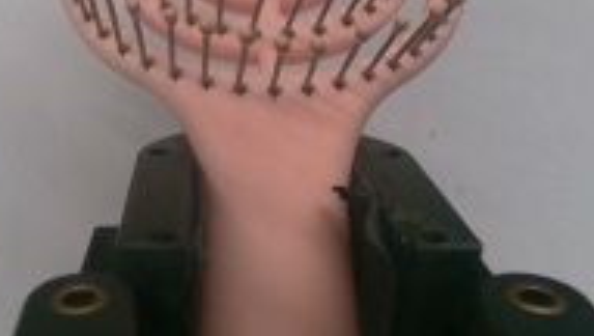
**Estimate, in the real 3D scene, the distance from point (430, 287) to point (219, 132).**
34 mm

**What distance separates point (446, 98) from the camera?**
The depth is 203 mm.

**distance from camera to point (368, 272)?**
That's 85 mm.

**Determine the distance from point (446, 98) to point (321, 79).**
Approximately 116 mm.

**Please compare point (430, 287) and point (517, 26) and say which is nearer to the camera.**
It's point (430, 287).

